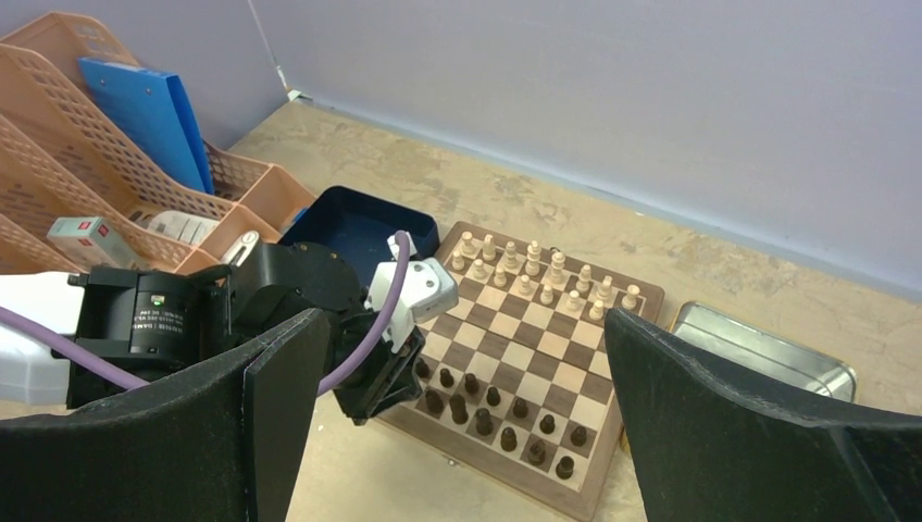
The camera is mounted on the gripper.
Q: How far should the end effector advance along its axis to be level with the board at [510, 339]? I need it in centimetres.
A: 19.7
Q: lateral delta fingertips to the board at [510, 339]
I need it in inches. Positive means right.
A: 1.9
